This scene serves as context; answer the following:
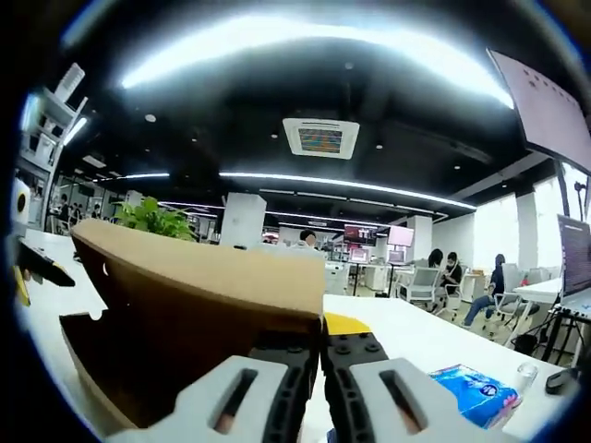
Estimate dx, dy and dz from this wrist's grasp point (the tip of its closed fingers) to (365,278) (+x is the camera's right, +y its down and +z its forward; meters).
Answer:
(1.682, 1.601, 5.646)

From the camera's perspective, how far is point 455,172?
9.632 feet

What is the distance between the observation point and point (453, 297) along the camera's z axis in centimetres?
241.9

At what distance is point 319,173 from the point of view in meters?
3.821

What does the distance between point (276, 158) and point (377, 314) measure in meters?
3.205

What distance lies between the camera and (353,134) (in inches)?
89.07

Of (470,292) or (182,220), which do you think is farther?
(470,292)

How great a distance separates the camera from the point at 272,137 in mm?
2668

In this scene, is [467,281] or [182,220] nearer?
[182,220]

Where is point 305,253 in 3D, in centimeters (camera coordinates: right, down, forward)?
(-3.6, 17.1, 118.0)

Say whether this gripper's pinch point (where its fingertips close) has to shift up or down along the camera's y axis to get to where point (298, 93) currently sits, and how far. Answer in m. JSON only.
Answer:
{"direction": "up", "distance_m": 1.568}

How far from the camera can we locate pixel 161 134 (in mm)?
2390

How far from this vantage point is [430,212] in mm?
4868

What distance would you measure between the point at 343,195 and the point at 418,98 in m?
3.202

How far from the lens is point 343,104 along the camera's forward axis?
1980 millimetres

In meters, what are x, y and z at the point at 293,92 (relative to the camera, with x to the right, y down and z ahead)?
(-0.206, -1.522, 1.844)

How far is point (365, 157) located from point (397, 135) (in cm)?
77.0

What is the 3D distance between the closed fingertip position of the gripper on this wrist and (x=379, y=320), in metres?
0.598

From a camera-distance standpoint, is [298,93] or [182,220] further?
[298,93]

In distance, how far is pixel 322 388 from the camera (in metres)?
0.231

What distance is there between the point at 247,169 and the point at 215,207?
1811mm

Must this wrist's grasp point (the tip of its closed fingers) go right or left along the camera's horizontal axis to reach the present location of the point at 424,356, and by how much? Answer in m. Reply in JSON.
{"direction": "right", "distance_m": 0.249}

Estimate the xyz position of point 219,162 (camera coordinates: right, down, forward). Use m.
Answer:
(-1.877, -1.281, 3.513)

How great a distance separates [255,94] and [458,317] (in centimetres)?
469.7

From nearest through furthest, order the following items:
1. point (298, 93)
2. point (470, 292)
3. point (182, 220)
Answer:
point (182, 220), point (298, 93), point (470, 292)

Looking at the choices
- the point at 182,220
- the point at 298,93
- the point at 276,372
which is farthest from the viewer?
the point at 298,93

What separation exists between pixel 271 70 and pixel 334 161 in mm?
2010
